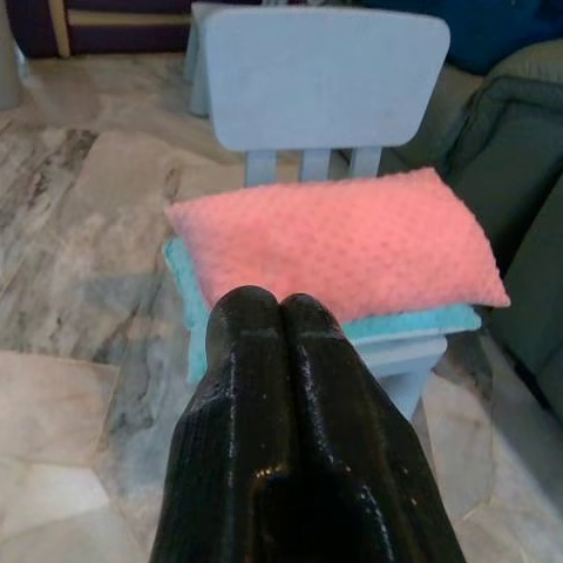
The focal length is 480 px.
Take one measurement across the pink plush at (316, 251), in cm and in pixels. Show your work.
Actual size ≈ 41.3 cm
Edge pixels: (195, 263), (483, 235)
Size in pixels = √((483 − 195)² + (263 − 235)²) = 289 px
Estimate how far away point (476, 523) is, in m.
0.83
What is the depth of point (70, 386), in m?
0.92
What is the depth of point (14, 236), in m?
1.18
